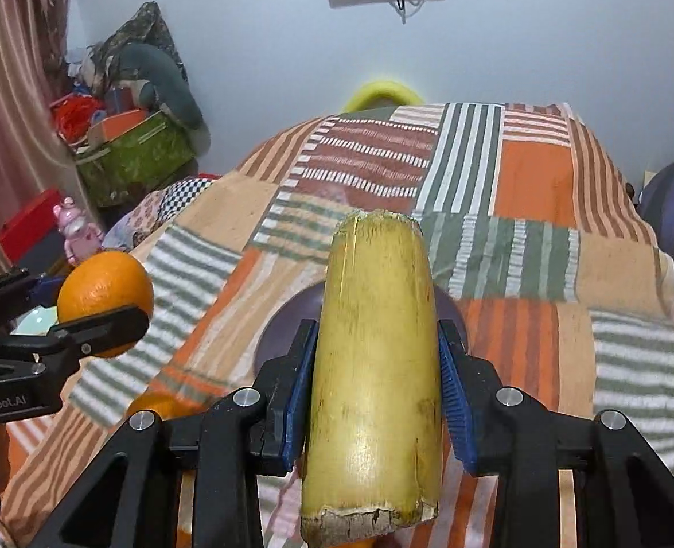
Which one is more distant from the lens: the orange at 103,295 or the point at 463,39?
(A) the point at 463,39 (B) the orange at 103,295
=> A
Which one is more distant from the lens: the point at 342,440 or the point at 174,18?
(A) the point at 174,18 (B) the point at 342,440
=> A
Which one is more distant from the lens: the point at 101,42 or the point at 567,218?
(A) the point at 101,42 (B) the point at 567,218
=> A
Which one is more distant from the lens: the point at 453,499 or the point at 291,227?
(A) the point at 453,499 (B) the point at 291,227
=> B
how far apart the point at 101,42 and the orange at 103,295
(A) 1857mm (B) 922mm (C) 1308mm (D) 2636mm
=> A
